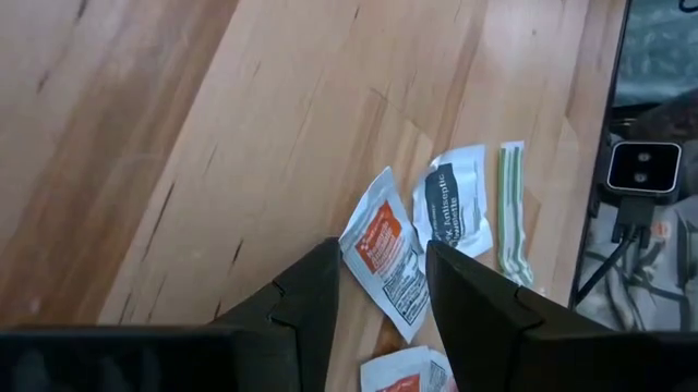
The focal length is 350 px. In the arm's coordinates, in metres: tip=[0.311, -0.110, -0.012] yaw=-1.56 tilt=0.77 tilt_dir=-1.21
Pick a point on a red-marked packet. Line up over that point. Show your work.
Red-marked packet: at (384, 261)
Going straight down, the gripper lands at: (357, 253)
Offset right in the image ≈ 0.013 m
Offset up in the image ≈ -0.005 m
Image right, in the arm's axes = (cos(yaw), sin(yaw)) = (cos(-1.56), sin(-1.56)) = (0.011, -1.000)
Image up, in the arm's axes = (-sin(yaw), cos(yaw)) = (1.000, 0.011)
Move = offset right · image right + offset up · image up = 0.013 · (0.011, -1.000) + (-0.005) · (1.000, 0.011) = (-0.005, -0.013) m
Goal = tip + move = (0.311, -0.110) + (-0.005, -0.013) = (0.306, -0.123) m
Length of the move = √((-0.005)² + (-0.013)²) = 0.014 m
Lined up before the move (within 0.02 m)? 0.014 < 0.02, so yes
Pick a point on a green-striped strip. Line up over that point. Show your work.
Green-striped strip: at (510, 212)
Going straight down, the gripper lands at: (357, 253)
Offset right in the image ≈ 0.114 m
Offset up in the image ≈ 0.002 m
Image right, in the arm's axes = (cos(yaw), sin(yaw)) = (cos(-1.56), sin(-1.56)) = (0.011, -1.000)
Image up, in the arm's axes = (-sin(yaw), cos(yaw)) = (1.000, 0.011)
Move = offset right · image right + offset up · image up = 0.114 · (0.011, -1.000) + 0.002 · (1.000, 0.011) = (0.003, -0.114) m
Goal = tip + move = (0.311, -0.110) + (0.003, -0.114) = (0.314, -0.224) m
Length of the move = √(0.003² + (-0.114)²) = 0.114 m
Lined up before the move (within 0.02 m)? 0.114 ≥ 0.02, so no
